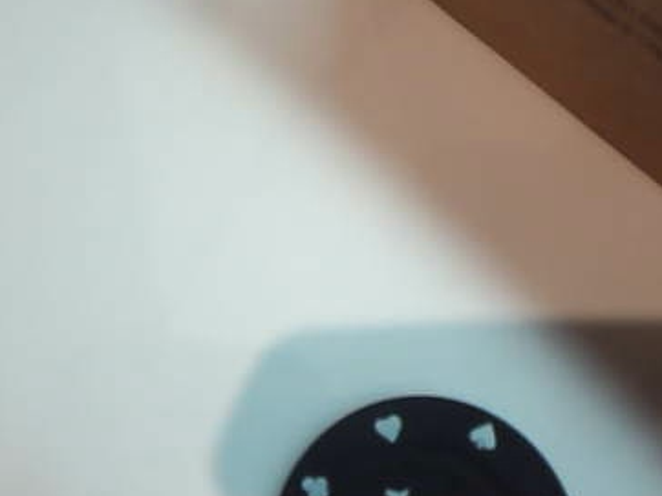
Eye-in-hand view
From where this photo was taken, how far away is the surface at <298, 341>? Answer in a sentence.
The camera is separated from the surface at <298, 341> by 115 mm.

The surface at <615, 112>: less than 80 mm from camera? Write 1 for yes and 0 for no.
0

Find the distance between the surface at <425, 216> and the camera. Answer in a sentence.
Relative to the camera, the surface at <425, 216> sits at a depth of 119 mm.

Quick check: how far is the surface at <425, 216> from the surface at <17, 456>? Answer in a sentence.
Between the surface at <425, 216> and the surface at <17, 456>, the distance is 67 mm.

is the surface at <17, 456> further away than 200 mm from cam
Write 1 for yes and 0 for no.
0

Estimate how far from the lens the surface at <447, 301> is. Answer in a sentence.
The estimated depth of the surface at <447, 301> from the camera is 114 mm.

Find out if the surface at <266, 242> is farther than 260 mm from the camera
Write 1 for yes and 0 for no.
0

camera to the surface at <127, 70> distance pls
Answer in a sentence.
The range from the camera to the surface at <127, 70> is 137 mm.

